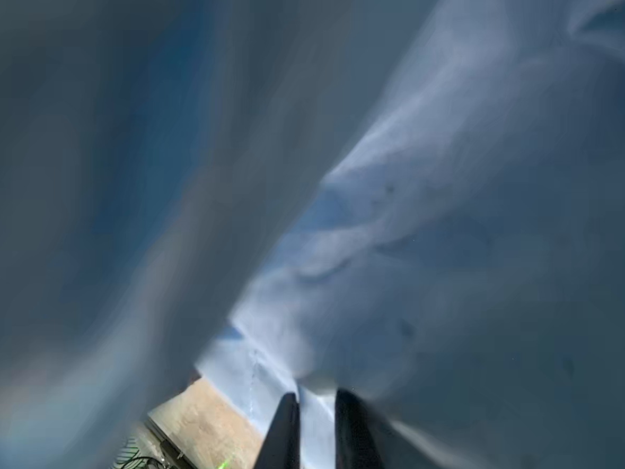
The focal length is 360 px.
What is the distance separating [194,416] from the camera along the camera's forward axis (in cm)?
39.8

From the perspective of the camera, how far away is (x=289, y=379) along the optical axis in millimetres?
119

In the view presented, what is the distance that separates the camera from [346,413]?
0.283 feet

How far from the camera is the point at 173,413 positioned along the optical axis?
45.3 cm

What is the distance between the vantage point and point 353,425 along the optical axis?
82mm

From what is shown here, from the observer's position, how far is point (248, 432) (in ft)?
1.003

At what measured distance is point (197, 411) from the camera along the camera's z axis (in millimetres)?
381
